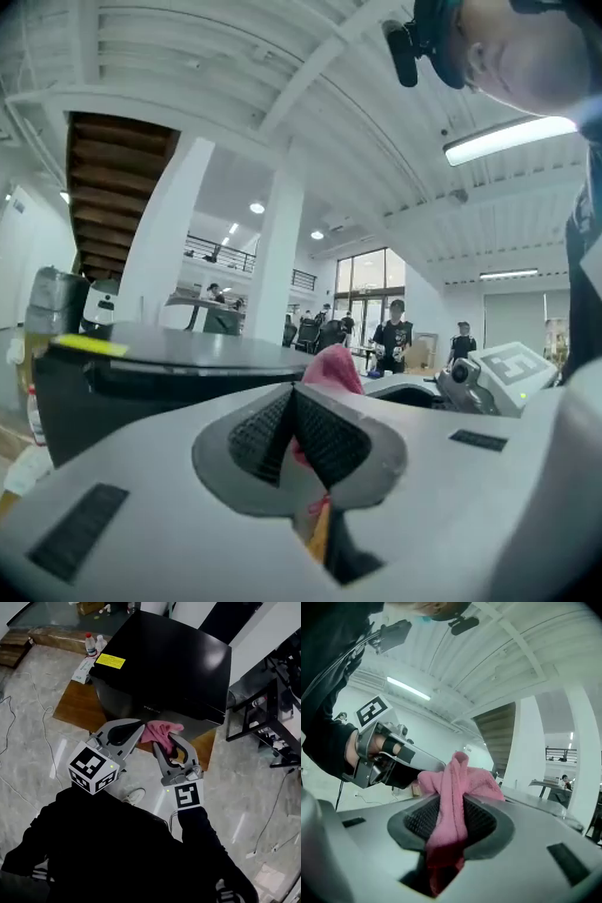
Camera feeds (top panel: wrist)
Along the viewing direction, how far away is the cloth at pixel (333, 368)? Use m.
0.131 meters
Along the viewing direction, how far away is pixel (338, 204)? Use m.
1.968 meters
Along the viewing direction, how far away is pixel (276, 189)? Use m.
1.375 meters
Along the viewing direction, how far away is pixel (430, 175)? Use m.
1.463 meters
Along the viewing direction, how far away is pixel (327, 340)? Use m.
2.412 meters
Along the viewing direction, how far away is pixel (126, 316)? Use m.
0.862 meters
